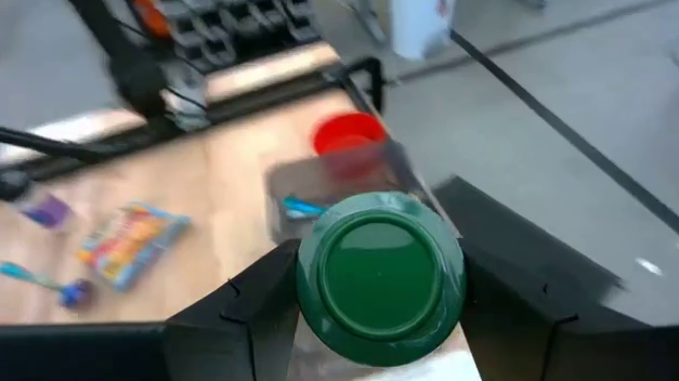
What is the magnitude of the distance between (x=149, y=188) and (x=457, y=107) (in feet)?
5.443

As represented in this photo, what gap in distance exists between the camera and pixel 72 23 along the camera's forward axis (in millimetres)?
3142

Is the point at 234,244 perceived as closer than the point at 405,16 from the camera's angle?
Yes

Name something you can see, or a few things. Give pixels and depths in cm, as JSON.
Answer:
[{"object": "teal-handled spoon", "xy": [23, 274], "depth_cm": 52.9}, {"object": "red cup", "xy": [348, 133], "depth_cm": 59.7}, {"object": "green-lidded jar", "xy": [379, 279], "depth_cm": 8.8}]

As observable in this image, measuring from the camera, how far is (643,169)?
1490 mm

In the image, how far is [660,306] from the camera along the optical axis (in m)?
1.154

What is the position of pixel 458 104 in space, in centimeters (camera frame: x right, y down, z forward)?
(64.8, -46.9, 190.1)

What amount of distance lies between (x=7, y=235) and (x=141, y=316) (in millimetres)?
336

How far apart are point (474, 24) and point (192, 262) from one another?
8.339ft

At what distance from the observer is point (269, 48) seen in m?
2.220

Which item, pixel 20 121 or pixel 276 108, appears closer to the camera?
pixel 276 108

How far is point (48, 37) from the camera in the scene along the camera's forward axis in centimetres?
300.0

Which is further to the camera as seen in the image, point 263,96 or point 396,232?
point 263,96

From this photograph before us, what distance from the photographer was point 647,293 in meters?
1.182

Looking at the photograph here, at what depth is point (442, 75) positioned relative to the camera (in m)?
2.082

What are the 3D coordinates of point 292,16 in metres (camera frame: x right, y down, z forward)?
(-0.287, -1.069, 2.147)

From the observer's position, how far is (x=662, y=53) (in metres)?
1.941

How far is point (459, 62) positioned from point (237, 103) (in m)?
1.825
